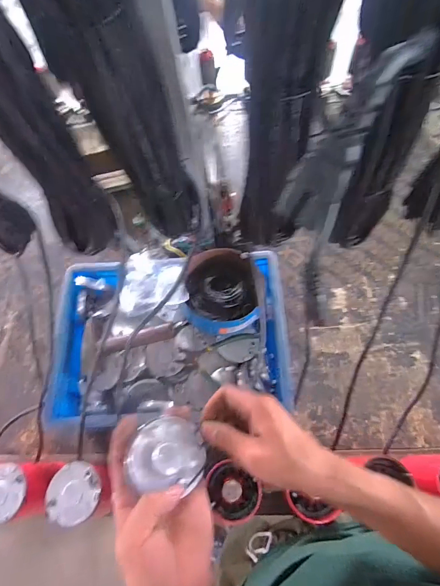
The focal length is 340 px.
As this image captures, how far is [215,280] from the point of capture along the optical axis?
1.969 feet

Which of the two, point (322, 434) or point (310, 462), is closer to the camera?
point (310, 462)

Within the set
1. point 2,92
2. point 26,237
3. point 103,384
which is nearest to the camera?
point 2,92

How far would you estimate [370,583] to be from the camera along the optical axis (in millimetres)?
303

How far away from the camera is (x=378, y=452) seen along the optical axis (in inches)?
23.91

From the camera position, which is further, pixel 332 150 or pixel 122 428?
pixel 122 428

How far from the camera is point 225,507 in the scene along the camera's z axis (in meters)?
0.481

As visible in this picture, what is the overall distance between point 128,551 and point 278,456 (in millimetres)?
142

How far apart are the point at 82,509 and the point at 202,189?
454mm

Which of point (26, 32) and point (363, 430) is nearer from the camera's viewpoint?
point (26, 32)

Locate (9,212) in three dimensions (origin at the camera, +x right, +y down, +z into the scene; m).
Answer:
(-0.250, -0.096, 0.407)

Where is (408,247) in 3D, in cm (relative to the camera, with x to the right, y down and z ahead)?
(41.5, -10.1, 75.4)

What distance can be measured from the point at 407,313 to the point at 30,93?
0.749 m

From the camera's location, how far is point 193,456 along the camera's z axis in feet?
1.110

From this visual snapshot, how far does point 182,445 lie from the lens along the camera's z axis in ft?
1.115

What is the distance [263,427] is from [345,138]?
26.4 centimetres

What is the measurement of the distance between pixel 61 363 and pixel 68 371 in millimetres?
20

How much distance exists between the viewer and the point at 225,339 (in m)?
0.591

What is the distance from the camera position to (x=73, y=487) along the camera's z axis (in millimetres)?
483

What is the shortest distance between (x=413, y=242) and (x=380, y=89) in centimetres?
71.7

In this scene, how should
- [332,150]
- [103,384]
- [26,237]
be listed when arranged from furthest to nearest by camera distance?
[103,384] > [26,237] > [332,150]

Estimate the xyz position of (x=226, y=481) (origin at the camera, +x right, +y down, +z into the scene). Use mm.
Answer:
(10, 266, 482)

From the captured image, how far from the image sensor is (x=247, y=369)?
1.932ft
